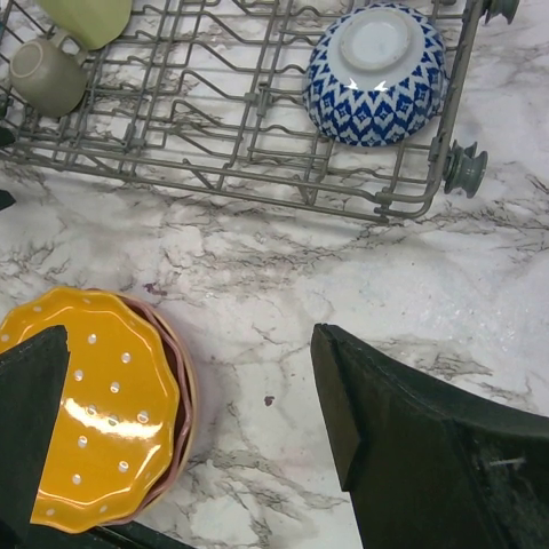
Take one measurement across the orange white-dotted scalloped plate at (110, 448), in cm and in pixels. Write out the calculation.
Physical span ≈ 19.2 cm
Edges: (51, 291), (125, 516)
Span in the image = sqrt((125 - 51)^2 + (516 - 291)^2) = 237 px
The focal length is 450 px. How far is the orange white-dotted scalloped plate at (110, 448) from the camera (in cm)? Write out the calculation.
Distance = focal length * physical span / span in the image = 450 * 19.2 / 237 = 36.5 cm
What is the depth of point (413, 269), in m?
0.361
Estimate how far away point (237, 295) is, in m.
0.403
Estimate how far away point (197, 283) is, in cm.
41.7
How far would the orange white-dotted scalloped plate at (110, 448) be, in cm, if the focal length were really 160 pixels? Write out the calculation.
Distance = focal length * physical span / span in the image = 160 * 19.2 / 237 = 13.0 cm
